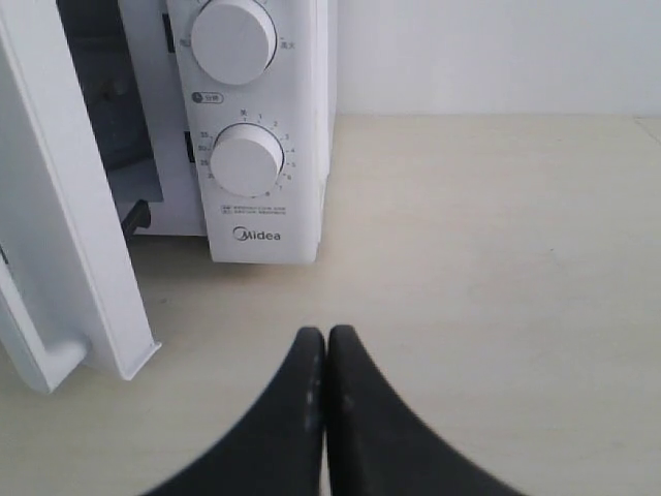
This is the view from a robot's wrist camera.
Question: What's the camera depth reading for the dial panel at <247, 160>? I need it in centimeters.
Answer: 32.3

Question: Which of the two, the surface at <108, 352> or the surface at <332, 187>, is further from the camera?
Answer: surface at <332, 187>

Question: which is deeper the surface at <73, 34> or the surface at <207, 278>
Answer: surface at <73, 34>

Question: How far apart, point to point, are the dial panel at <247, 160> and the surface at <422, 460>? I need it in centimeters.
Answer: 27.3

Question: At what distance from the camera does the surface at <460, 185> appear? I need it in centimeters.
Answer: 52.4

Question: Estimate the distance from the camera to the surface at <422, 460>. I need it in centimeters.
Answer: 6.7

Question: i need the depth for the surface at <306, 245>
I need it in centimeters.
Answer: 38.3

